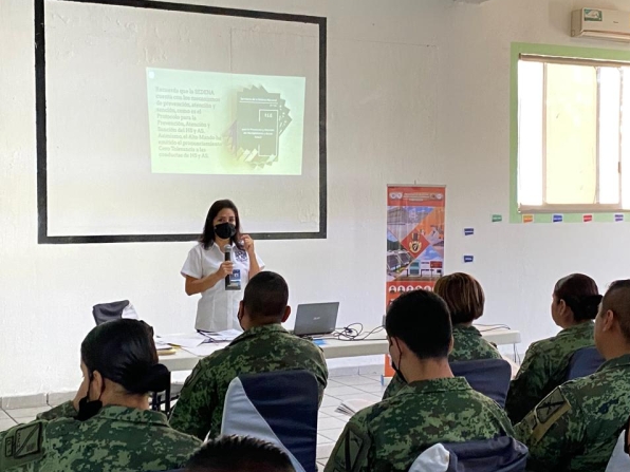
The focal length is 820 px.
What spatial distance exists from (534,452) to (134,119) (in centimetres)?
455

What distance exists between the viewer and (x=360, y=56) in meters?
6.87

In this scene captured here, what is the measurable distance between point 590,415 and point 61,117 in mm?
4625

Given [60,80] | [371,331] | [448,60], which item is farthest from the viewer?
[448,60]

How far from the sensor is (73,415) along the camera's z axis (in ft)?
6.38

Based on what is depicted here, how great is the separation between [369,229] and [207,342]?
308 cm

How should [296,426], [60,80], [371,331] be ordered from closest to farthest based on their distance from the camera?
[296,426], [371,331], [60,80]

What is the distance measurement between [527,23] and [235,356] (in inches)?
227

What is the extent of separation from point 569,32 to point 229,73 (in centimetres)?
340

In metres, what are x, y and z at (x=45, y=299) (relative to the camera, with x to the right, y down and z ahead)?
(-1.92, 0.45, 5.88)

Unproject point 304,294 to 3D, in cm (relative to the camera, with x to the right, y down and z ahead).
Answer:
(-8, 48, 675)

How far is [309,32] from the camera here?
6660 millimetres

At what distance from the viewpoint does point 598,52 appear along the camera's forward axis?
7.89 metres

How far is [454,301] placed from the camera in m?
3.12

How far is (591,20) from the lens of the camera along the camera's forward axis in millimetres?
7673

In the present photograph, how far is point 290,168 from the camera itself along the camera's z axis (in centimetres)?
663

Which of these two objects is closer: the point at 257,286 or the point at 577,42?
the point at 257,286

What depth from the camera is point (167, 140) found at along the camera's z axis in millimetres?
6172

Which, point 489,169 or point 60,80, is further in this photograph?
point 489,169

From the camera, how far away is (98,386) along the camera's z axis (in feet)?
6.48

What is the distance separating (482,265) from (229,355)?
16.4 ft

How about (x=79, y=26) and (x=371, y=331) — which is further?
(x=79, y=26)

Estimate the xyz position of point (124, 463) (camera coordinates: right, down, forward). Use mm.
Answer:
(-419, 499, 1808)
